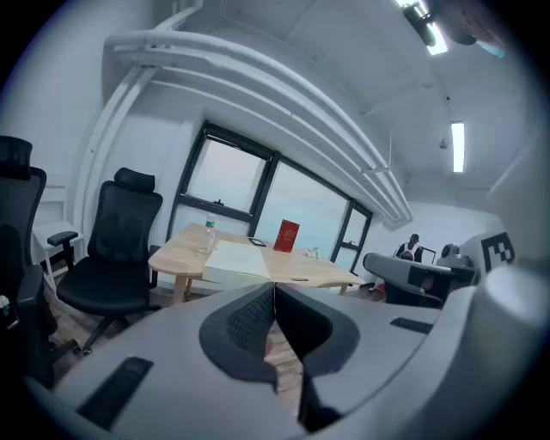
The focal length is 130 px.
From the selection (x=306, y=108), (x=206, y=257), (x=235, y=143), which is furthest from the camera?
(x=235, y=143)

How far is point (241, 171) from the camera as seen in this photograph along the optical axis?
4.729ft

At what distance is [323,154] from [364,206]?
166.2cm

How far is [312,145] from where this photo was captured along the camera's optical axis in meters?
1.41

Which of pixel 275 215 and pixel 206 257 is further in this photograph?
pixel 275 215

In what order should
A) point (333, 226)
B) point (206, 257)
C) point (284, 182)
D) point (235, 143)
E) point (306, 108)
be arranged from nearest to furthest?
1. point (206, 257)
2. point (306, 108)
3. point (235, 143)
4. point (284, 182)
5. point (333, 226)

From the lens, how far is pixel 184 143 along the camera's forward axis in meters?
0.90

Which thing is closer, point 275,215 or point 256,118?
point 256,118

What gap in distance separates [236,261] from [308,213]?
1.58 meters

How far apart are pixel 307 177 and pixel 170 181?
5.436 ft

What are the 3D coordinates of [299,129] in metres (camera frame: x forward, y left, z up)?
(1.264, -0.278, 1.014)

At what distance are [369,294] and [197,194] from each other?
12.136 ft

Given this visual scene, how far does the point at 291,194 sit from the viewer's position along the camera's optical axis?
174.5 cm

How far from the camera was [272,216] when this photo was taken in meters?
1.68

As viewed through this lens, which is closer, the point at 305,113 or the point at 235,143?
the point at 305,113

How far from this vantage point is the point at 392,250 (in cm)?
278.3

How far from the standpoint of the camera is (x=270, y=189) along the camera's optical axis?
63.32 inches

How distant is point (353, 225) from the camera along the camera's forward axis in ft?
7.91

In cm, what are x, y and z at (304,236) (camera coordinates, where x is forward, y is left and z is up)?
(194.6, -46.0, -25.9)

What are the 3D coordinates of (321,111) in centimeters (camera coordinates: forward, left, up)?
(89.0, -40.8, 94.1)

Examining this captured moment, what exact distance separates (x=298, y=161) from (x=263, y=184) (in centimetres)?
56.9

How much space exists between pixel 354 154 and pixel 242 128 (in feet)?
4.27

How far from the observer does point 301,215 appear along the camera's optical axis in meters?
1.86
